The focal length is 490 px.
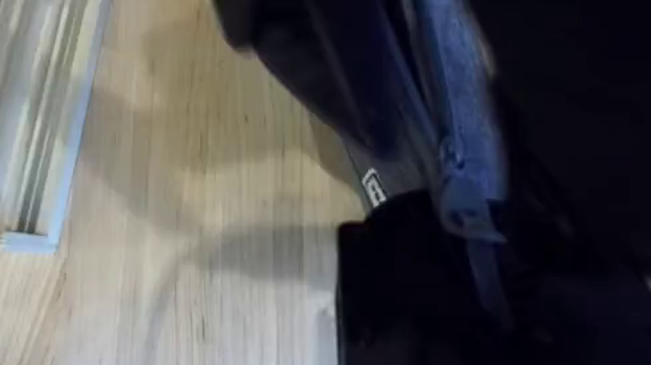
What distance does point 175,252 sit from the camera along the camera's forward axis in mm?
277

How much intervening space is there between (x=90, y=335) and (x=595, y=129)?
30.4cm

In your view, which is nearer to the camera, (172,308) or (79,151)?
(172,308)

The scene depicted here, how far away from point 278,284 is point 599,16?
241mm

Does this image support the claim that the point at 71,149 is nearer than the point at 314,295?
No

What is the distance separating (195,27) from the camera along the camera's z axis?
0.305m

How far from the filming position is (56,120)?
11.34 inches

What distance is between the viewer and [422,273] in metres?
0.144

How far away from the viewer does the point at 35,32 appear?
28.3 cm

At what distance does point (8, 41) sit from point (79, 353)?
0.178m

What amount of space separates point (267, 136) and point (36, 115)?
133 mm

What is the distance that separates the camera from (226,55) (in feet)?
0.979

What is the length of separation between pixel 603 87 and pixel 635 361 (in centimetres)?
21.1

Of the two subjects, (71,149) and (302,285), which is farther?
(71,149)

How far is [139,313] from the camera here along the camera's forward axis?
0.272m

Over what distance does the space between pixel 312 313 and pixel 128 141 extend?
15.0cm

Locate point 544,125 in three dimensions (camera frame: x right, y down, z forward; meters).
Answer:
(0.124, -0.032, 0.273)

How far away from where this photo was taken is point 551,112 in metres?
0.274

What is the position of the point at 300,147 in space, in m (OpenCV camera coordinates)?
(-0.014, -0.021, 0.282)

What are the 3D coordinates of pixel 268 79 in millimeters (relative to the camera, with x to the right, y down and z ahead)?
(-34, -62, 293)

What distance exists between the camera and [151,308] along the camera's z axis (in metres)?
0.272
